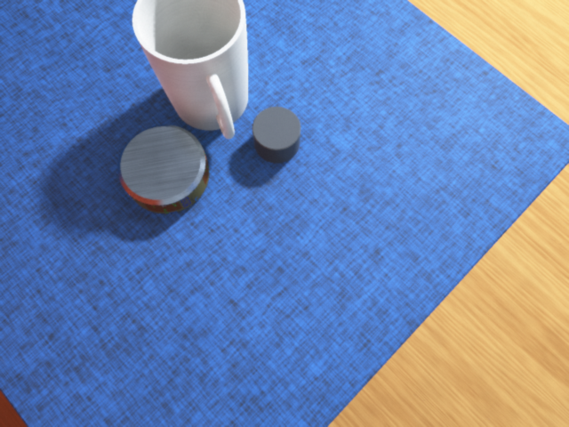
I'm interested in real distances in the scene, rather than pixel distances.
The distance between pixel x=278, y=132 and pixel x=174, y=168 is 107 millimeters.
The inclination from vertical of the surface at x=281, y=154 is 0°.
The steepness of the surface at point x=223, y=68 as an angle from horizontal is 88°.
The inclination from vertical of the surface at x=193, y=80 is 2°.
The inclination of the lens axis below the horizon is 72°.
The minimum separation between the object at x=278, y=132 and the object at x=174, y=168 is 51 millimeters.
